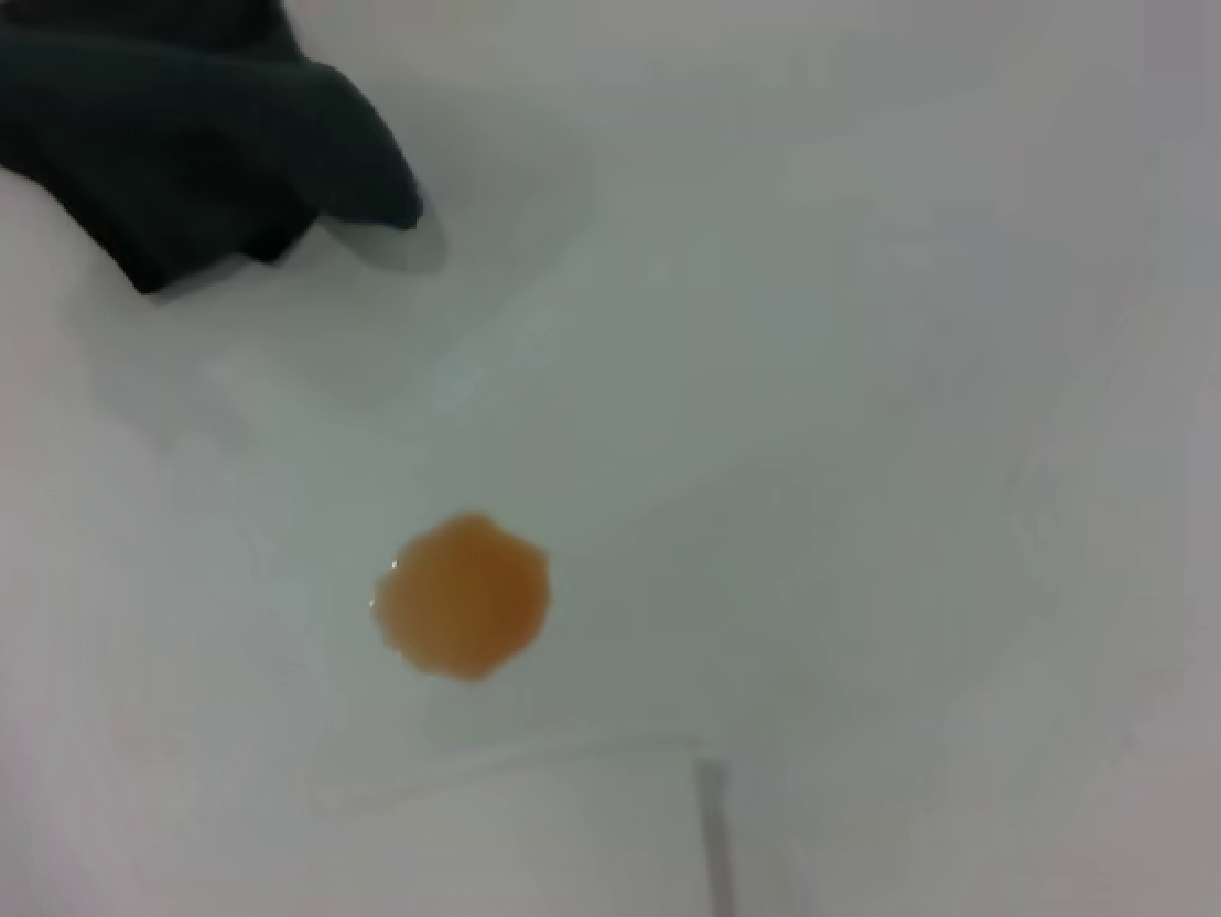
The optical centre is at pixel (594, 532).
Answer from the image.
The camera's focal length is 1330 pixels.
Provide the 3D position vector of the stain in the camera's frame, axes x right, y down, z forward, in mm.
(-30, 15, 311)
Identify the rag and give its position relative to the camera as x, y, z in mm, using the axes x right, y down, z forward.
(-105, -101, 328)
